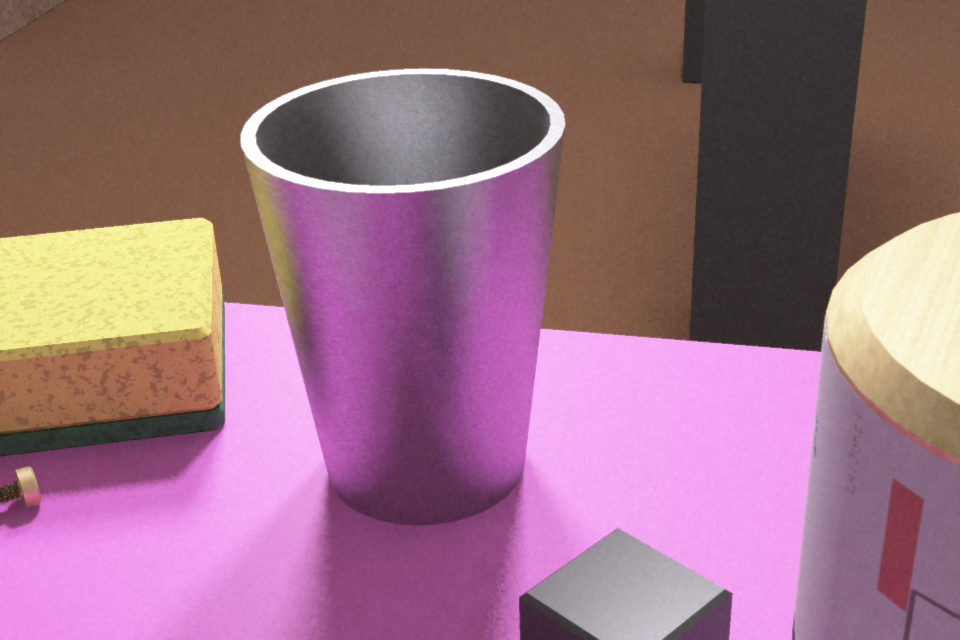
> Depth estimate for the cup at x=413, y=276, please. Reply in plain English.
Looks like 27.2 cm.
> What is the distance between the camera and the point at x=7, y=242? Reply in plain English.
38.2 cm.
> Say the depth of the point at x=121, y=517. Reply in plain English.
Roughly 32.1 cm.
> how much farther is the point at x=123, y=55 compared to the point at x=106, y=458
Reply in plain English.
The gap is 223.5 cm.
